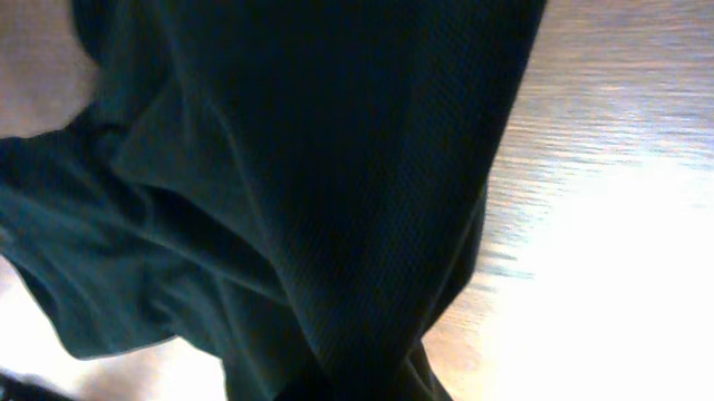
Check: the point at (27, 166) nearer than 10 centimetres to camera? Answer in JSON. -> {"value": false}
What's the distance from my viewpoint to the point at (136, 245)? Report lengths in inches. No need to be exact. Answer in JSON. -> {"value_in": 9}
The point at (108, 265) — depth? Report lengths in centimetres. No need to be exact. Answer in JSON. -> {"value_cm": 25}
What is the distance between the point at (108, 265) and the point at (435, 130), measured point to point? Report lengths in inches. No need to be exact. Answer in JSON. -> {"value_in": 10}
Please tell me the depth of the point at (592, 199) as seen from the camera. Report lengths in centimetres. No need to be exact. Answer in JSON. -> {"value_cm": 14}
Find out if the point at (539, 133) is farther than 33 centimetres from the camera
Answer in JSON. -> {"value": false}
